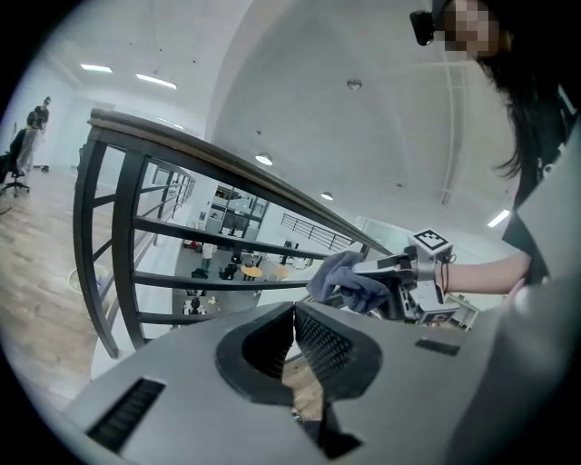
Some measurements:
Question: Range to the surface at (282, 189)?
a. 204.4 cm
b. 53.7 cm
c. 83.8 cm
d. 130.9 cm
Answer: b

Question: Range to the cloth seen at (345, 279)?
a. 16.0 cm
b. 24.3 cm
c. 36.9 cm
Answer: b

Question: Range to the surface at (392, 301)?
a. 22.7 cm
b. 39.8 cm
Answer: a

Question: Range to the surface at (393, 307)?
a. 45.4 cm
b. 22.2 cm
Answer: b

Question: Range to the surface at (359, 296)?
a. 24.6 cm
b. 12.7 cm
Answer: a

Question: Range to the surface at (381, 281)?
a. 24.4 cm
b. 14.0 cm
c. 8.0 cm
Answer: a

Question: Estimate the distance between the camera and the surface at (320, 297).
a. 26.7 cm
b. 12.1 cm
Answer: a

